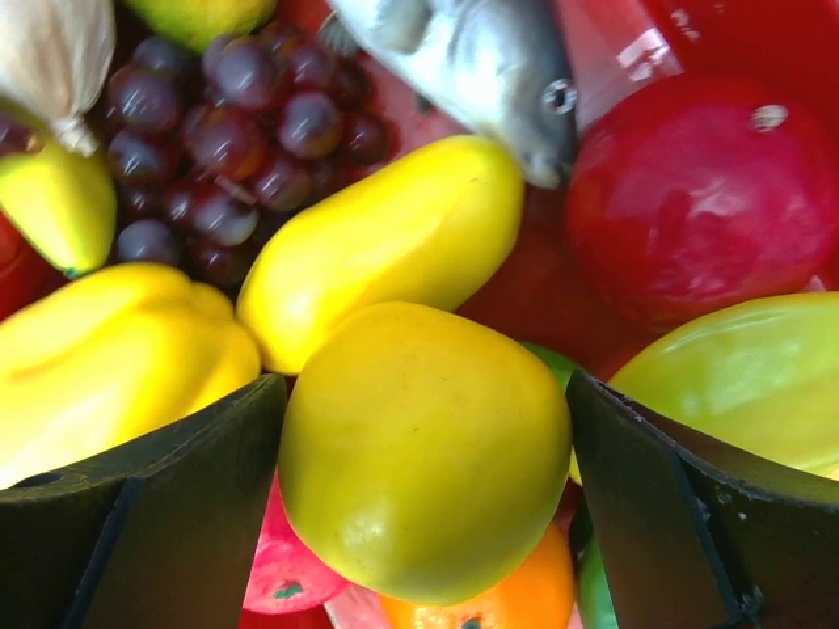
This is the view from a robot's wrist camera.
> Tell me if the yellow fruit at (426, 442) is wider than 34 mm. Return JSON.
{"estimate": true}
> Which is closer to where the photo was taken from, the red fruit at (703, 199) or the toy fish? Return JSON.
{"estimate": "red fruit"}
